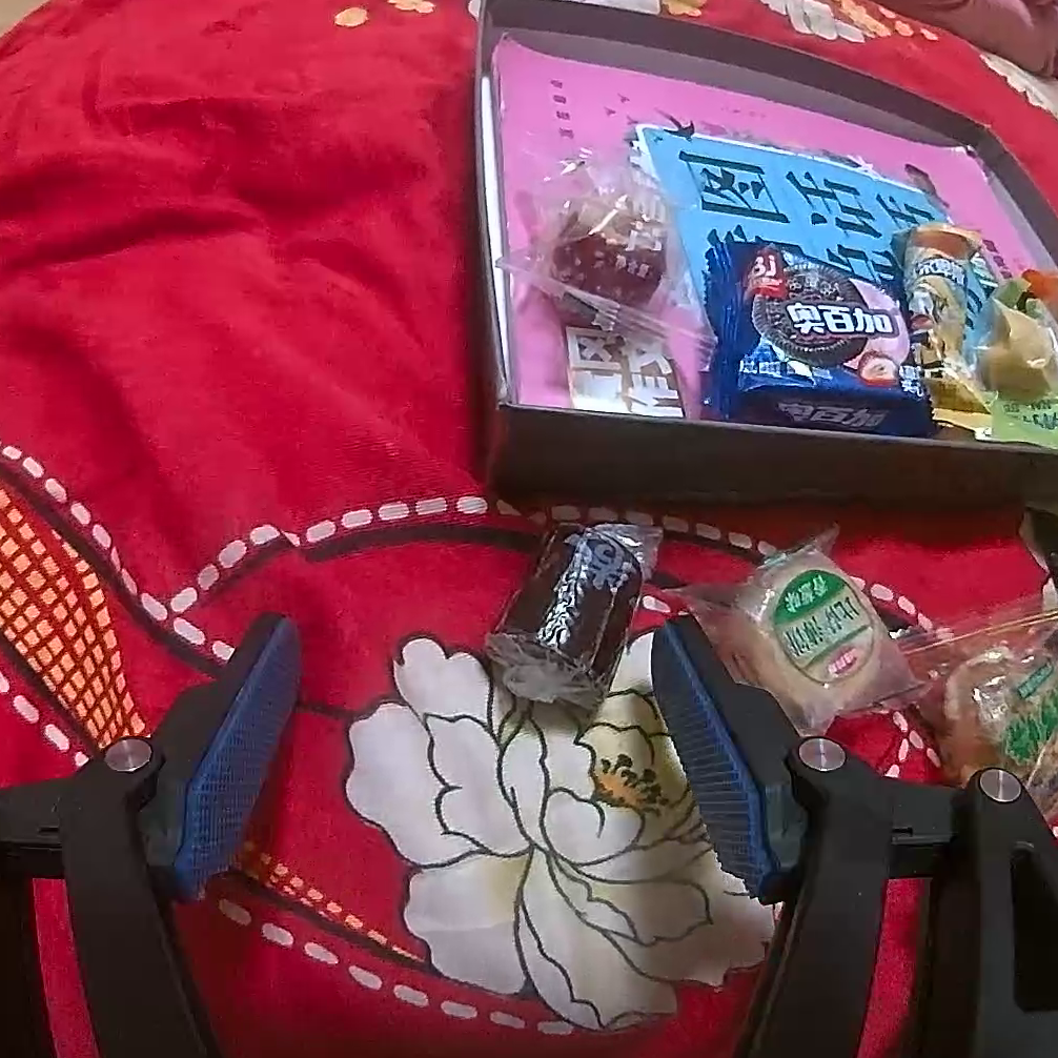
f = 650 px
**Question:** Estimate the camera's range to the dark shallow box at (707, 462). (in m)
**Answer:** 0.138 meters.

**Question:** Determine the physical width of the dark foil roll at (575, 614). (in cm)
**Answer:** 2.3 centimeters.

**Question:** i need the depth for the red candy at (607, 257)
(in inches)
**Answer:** 6.2 inches.

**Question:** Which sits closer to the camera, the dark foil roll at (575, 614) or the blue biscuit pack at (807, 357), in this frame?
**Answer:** The dark foil roll.

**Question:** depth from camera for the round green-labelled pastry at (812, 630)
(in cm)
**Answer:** 12.2 centimeters.

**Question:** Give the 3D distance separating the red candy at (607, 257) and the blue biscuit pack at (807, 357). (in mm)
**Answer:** 58 millimeters.

